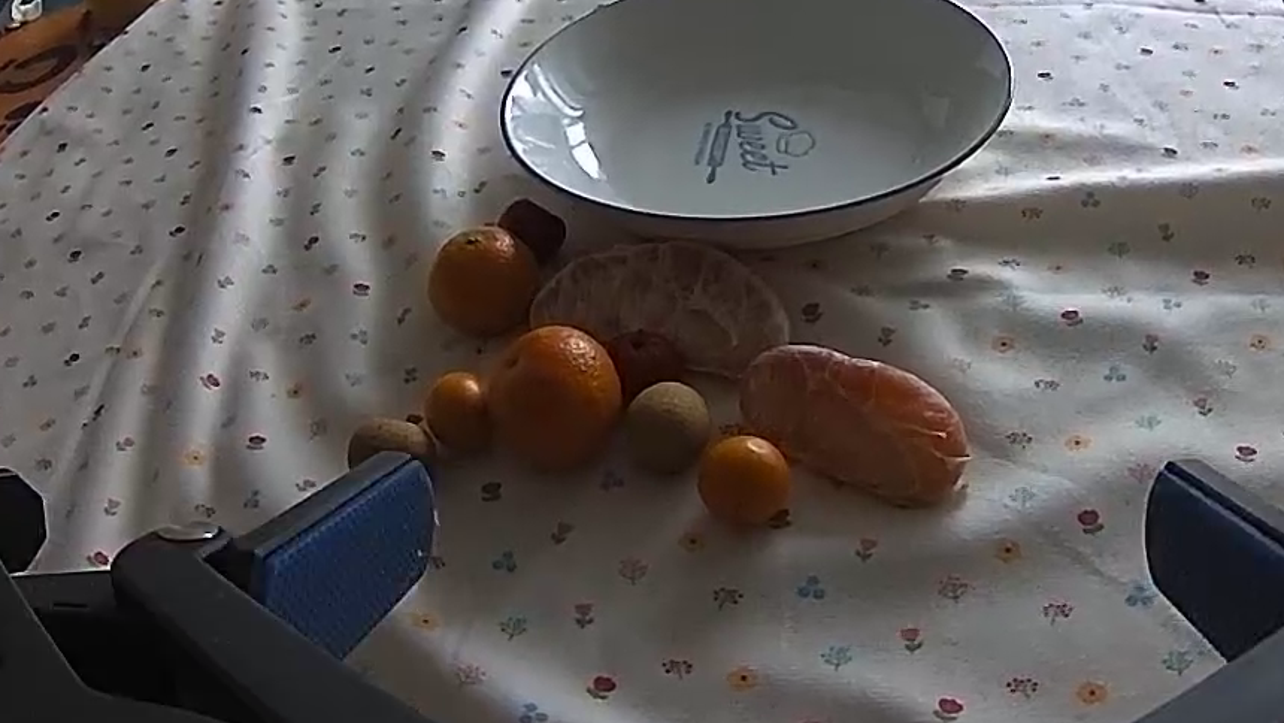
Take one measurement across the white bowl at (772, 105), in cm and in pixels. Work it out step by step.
Physical size ≈ 20.3 cm
Opposite edges: (502, 108), (1008, 108)
Size in the image = 1008 − 502 = 506 px
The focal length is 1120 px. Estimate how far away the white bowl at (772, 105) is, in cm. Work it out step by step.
Distance = focal length × physical size ÷ size in the image = 1120 × 20.3 ÷ 506 = 44.9 cm
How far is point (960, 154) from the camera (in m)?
0.388
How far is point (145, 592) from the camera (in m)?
0.074
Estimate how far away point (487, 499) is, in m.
0.324
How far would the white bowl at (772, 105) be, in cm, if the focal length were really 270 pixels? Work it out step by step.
Distance = focal length × physical size ÷ size in the image = 270 × 20.3 ÷ 506 = 10.8 cm
